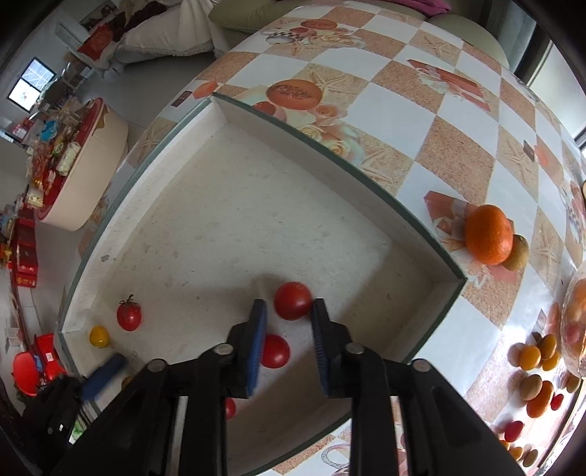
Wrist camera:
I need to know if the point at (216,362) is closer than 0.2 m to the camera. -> yes
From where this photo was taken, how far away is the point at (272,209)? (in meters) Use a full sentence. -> Along the camera's viewing axis, the point at (272,209) is 0.143 m out.
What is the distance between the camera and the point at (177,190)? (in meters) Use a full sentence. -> Seen from the camera, the point at (177,190) lies at a depth of 0.162 m.
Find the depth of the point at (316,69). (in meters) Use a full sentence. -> The range from the camera to the point at (316,69) is 0.165 m.
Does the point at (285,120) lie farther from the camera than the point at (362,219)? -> yes
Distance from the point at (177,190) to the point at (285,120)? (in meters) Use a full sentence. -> Measured point to point, the point at (285,120) and the point at (177,190) are 0.103 m apart.
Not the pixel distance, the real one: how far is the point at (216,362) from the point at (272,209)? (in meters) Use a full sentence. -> In the real scene, the point at (216,362) and the point at (272,209) are separated by 0.101 m, point to point.
